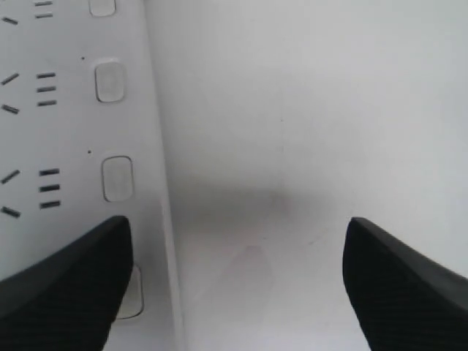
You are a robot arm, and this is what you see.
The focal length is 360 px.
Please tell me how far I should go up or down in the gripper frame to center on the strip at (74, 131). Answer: Up: 1.3 inches.
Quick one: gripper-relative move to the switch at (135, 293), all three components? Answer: Left: 1.5 inches, down: 0.8 inches, forward: 0.3 inches.
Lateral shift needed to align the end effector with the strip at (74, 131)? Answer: Left: 2.5 inches.
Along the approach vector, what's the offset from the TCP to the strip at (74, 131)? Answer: About 1.5 inches.
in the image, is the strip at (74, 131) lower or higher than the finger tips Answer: Higher.
